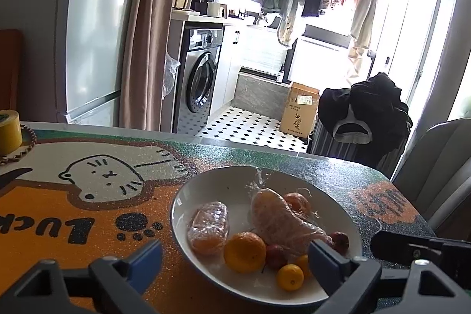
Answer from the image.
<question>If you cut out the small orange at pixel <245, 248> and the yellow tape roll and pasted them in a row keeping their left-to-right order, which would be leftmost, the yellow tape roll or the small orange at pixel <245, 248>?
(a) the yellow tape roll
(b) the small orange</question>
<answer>a</answer>
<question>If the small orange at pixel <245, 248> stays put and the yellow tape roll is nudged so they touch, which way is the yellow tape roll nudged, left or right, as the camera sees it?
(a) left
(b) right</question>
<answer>b</answer>
